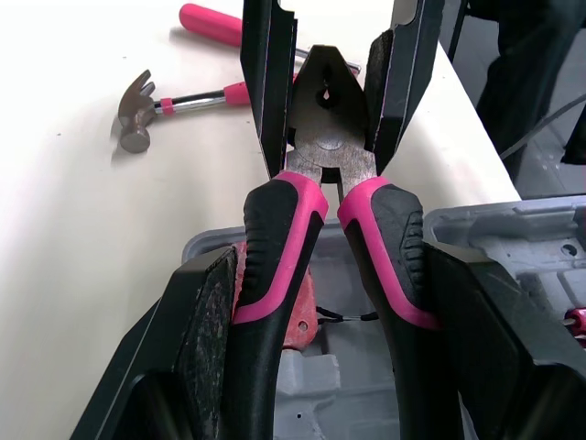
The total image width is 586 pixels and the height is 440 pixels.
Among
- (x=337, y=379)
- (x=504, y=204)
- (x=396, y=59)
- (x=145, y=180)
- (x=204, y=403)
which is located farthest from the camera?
(x=145, y=180)

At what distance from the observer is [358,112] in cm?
11.4

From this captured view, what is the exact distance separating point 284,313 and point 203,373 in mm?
21

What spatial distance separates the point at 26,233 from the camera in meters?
0.222

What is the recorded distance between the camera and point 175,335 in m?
0.060

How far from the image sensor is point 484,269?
0.242 feet

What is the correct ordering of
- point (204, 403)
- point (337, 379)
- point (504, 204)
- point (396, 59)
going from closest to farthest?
point (204, 403), point (396, 59), point (337, 379), point (504, 204)

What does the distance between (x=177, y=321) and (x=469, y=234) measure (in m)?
0.178

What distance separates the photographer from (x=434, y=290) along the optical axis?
80mm

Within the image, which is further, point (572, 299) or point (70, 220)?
point (70, 220)

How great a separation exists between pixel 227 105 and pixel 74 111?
12.1 cm

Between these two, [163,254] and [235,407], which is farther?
[163,254]

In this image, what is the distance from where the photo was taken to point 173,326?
6.2cm

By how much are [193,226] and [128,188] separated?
5.8cm

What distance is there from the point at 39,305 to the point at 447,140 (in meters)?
0.273

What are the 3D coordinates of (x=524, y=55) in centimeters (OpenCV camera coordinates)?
(52.1, -37.6, 81.7)

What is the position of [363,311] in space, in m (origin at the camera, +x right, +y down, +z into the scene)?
(0.033, 0.045, 0.178)

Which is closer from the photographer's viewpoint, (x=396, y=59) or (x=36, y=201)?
(x=396, y=59)

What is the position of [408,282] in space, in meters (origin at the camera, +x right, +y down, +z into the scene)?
(0.025, 0.014, 0.079)

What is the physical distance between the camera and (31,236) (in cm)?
22.0

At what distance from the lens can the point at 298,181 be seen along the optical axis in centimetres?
9.7

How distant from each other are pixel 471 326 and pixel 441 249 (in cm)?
2.1

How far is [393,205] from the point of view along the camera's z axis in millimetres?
90
